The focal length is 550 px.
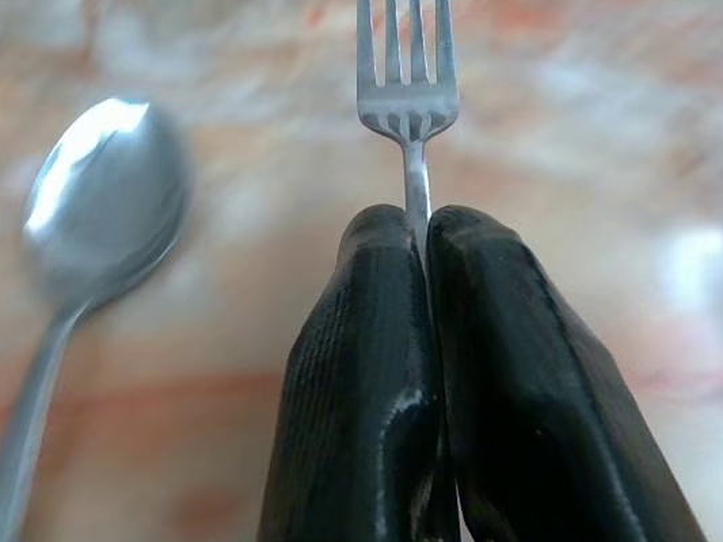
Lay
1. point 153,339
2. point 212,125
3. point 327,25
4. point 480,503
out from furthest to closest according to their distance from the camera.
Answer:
point 327,25 → point 212,125 → point 153,339 → point 480,503

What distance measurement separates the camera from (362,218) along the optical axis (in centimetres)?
9.1

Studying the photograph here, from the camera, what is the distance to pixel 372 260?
0.073 metres

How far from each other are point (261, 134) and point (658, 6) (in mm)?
193

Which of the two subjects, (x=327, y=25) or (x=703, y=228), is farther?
(x=327, y=25)

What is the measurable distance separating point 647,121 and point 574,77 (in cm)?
3.2

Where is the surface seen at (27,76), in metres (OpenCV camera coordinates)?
(-0.128, -0.074, 0.198)

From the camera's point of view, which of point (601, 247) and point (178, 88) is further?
point (178, 88)

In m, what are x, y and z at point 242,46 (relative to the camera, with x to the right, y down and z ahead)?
(-0.049, -0.092, 0.216)

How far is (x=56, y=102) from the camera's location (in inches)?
7.23

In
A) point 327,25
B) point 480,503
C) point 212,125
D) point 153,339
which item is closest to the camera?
point 480,503

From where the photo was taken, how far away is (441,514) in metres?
0.069

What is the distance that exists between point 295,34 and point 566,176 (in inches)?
5.07

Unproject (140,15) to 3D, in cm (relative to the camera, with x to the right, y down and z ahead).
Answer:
(-9.9, -11.5, 23.4)

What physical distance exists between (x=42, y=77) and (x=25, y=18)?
62 millimetres

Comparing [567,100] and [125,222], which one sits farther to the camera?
[567,100]

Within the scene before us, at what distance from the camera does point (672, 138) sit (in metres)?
0.177

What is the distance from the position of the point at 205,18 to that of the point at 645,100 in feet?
0.592

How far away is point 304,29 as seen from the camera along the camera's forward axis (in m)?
0.226

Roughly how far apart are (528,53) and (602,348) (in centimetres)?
17.7

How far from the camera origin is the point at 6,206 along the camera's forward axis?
0.484 ft

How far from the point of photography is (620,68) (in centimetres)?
20.6

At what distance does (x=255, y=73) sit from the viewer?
0.659 ft
